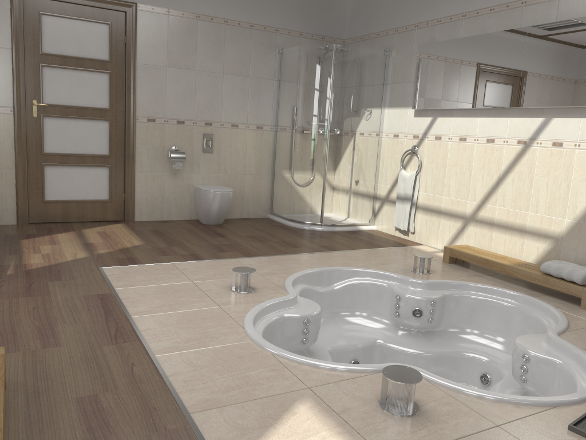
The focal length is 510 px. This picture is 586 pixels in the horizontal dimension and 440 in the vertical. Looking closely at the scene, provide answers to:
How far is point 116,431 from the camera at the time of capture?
1.66m

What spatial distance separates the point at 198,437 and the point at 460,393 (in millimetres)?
1069

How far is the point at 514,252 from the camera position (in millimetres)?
4086

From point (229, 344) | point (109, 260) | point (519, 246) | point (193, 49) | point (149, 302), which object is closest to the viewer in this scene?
point (229, 344)

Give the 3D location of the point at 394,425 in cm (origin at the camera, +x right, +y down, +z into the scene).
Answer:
(36, 73, 180)

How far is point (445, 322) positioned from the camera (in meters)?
3.63

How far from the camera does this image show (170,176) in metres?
5.34

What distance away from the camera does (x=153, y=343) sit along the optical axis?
2345 millimetres

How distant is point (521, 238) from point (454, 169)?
0.91 m

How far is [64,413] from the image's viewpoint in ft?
5.71

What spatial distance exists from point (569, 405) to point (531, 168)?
2350 millimetres

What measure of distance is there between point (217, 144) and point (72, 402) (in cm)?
399

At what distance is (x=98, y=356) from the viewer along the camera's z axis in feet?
7.17

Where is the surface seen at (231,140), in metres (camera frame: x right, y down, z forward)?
(-0.68, -0.88, 5.59)

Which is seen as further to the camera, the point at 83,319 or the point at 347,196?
the point at 347,196

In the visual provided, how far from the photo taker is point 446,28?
15.3 ft

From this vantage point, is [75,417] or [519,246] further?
[519,246]

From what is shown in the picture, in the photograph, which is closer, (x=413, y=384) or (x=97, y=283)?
(x=413, y=384)

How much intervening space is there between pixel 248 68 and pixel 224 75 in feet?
0.94

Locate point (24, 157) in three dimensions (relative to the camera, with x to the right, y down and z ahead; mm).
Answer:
(-2460, -570, 4656)

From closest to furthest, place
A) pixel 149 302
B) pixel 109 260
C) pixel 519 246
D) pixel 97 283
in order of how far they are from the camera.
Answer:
1. pixel 149 302
2. pixel 97 283
3. pixel 109 260
4. pixel 519 246

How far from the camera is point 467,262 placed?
4.35 meters

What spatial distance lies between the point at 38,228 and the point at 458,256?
3717 mm
